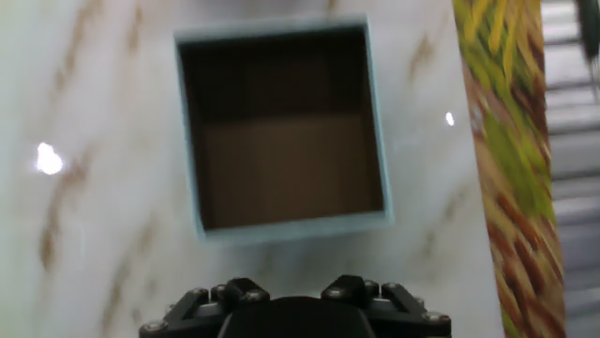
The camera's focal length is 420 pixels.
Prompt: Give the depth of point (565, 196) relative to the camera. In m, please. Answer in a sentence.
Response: Relative to the camera, point (565, 196) sits at a depth of 0.383 m.

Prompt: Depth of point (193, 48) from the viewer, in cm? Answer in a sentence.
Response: The camera sees point (193, 48) at a depth of 32.8 cm.

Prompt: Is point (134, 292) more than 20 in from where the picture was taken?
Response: no

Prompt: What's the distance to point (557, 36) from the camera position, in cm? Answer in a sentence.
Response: Measured from the camera, point (557, 36) is 38.7 cm away.

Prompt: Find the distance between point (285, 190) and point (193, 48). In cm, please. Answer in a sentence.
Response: Between point (285, 190) and point (193, 48), the distance is 13.9 cm.

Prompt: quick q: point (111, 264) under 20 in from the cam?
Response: yes

